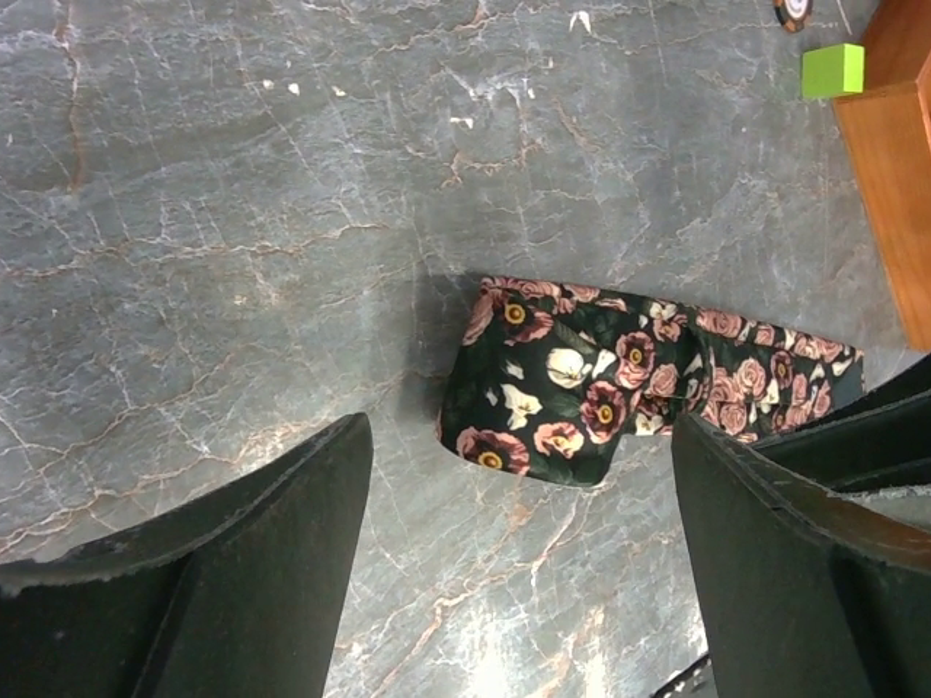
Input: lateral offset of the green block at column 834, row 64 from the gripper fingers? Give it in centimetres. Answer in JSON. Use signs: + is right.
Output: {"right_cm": 17.2}
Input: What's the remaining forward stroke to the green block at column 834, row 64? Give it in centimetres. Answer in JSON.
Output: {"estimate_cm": 25.9}
